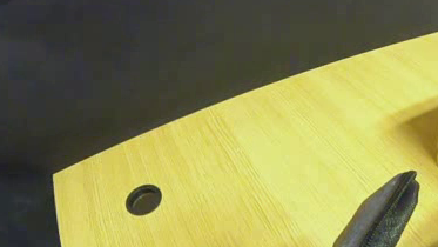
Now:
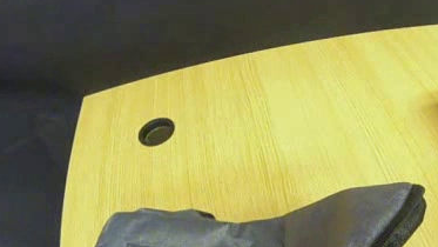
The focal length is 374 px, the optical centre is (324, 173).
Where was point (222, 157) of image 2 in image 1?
[219, 212]
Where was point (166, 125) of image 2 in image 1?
[150, 191]
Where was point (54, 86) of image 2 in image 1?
[19, 168]
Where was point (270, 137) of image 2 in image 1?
[260, 183]
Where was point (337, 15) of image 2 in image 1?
[288, 56]
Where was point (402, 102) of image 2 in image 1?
[369, 129]
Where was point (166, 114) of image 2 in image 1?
[147, 180]
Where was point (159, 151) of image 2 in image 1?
[152, 218]
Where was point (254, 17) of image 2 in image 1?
[212, 68]
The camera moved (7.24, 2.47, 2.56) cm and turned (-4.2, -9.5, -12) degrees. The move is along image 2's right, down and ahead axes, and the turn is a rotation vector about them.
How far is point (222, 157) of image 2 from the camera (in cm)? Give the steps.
In image 1: (219, 212)
Lens distortion: too large to triangulate
Depth by eye ≈ 48.7 cm
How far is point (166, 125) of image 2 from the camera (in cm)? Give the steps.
In image 1: (150, 191)
Lens distortion: too large to triangulate
Depth by eye ≈ 52.4 cm
